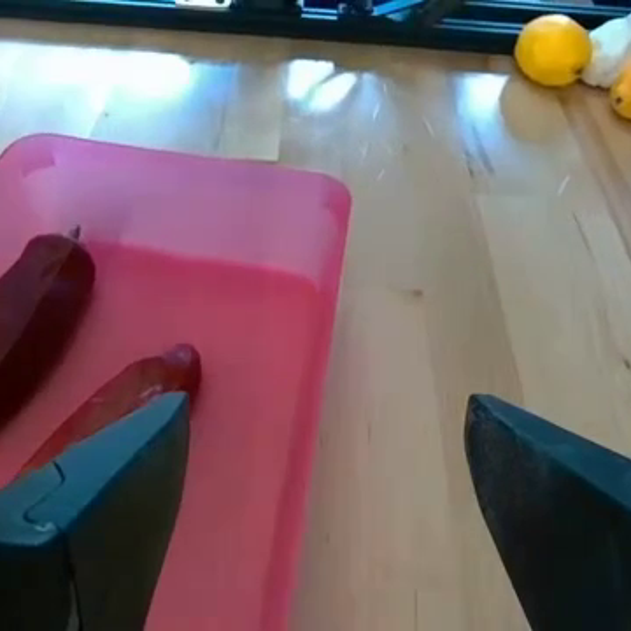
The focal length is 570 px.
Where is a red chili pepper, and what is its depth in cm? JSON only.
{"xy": [165, 374], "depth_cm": 26.1}
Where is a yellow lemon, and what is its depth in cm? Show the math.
Pixel: (551, 44)
Edge pixels: (523, 28), (583, 71)
Apparent size = √((583 - 523)² + (71 - 28)²) = 74 px
True size ≈ 6.2 cm
Depth = focal length · true size / apparent size = 570 · 6.2 / 74 = 47.8 cm
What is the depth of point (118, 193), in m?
0.33
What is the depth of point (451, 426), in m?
0.28
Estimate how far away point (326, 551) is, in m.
0.24
